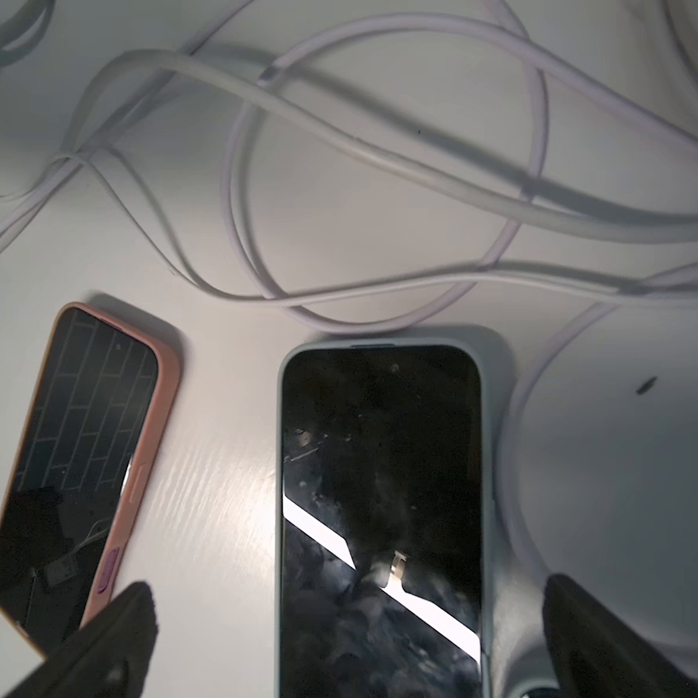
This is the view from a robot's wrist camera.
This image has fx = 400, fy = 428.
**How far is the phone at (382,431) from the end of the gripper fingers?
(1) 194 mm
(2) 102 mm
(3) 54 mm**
3

